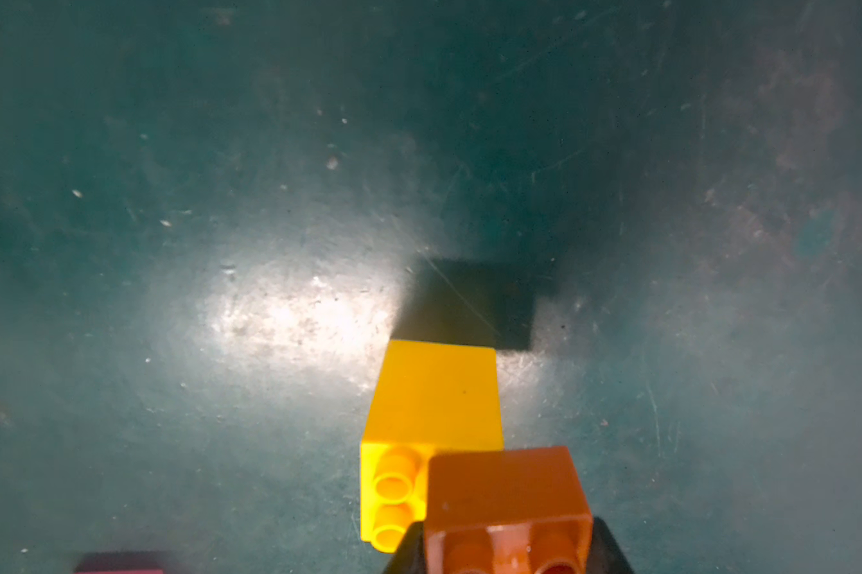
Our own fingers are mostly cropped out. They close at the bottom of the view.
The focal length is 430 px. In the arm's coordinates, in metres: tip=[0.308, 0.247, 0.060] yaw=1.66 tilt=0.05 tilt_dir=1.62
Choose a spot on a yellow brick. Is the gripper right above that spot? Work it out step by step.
Yellow brick: at (436, 393)
Where the gripper would land: (494, 550)
Gap right in the picture ~ -0.013 m
Gap up in the picture ~ 0.019 m
Picture right, in the arm's axes = (cos(yaw), sin(yaw)) = (cos(1.66), sin(1.66)) = (-0.089, 0.996)
Picture up, in the arm's axes = (-sin(yaw), cos(yaw)) = (-0.996, -0.089)
Move = gap right * picture right + gap up * picture up = -0.013 * (-0.089, 0.996) + 0.019 * (-0.996, -0.089) = (-0.018, -0.015) m
Target = tip + move = (0.308, 0.247) + (-0.018, -0.015) = (0.290, 0.232) m
Distance to move = sqrt((-0.018)**2 + (-0.015)**2) = 0.023 m
Lined up (within 0.02 m)? 0.023 >= 0.02, so no
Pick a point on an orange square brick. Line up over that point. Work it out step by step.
Orange square brick: at (509, 519)
Where the gripper would land: (494, 550)
Gap right in the picture ~ 0.002 m
Gap up in the picture ~ 0.025 m
Picture right, in the arm's axes = (cos(yaw), sin(yaw)) = (cos(1.66), sin(1.66)) = (-0.089, 0.996)
Picture up, in the arm's axes = (-sin(yaw), cos(yaw)) = (-0.996, -0.089)
Move = gap right * picture right + gap up * picture up = 0.002 * (-0.089, 0.996) + 0.025 * (-0.996, -0.089) = (-0.025, 0.000) m
Target = tip + move = (0.308, 0.247) + (-0.025, 0.000) = (0.283, 0.247) m
Distance to move = sqrt((-0.025)**2 + 0.000**2) = 0.025 m
Already lined up (within 0.02 m)? 0.025 >= 0.02, so no
